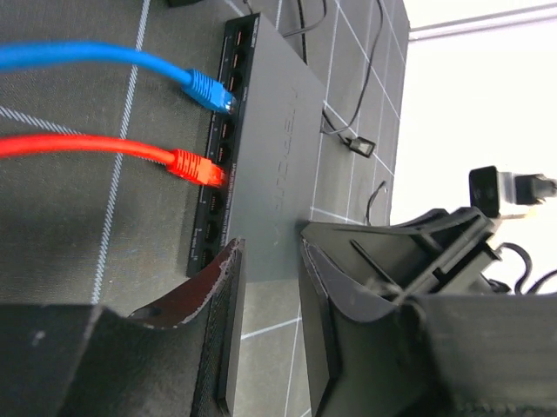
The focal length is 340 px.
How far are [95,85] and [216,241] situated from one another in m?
0.094

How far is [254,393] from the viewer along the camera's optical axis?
0.890 ft

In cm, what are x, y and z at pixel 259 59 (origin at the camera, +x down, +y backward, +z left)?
(-8.8, -19.8, 1.1)

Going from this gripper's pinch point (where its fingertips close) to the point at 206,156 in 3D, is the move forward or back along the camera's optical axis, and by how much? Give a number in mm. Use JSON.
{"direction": "forward", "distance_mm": 54}

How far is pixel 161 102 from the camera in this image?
0.172 meters

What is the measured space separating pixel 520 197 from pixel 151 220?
25.3 cm

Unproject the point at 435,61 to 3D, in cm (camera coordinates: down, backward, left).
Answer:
(-30.0, -68.0, -31.4)

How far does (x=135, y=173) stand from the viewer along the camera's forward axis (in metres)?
0.162

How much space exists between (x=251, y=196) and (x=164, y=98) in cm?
7.1

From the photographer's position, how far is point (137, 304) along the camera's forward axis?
6.66 inches

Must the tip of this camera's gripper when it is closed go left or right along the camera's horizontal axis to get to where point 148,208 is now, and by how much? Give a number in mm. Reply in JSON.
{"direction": "left", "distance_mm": 62}

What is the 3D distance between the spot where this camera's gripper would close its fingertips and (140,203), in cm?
7.0

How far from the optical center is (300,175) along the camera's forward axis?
0.839ft

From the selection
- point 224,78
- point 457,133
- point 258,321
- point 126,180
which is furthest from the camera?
point 457,133

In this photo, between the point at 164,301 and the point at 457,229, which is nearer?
the point at 164,301

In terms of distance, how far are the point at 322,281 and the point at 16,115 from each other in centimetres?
12.0

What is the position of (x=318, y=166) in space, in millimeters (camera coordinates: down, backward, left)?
(-44, -341, -39)

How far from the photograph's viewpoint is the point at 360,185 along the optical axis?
0.465m

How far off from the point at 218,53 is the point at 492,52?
64.0 cm

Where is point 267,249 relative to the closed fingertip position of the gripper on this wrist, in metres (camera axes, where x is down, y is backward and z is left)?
(0.007, -0.074, 0.004)

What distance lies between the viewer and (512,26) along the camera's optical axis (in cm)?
61.5

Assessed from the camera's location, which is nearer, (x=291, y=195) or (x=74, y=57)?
(x=74, y=57)

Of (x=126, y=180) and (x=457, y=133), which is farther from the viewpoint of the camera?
(x=457, y=133)

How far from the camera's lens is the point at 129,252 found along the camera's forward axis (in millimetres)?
163

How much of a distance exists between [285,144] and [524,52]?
62.0 cm

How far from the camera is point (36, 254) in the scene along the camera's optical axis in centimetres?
12.8

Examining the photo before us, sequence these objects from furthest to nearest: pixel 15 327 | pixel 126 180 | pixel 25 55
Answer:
pixel 126 180, pixel 25 55, pixel 15 327
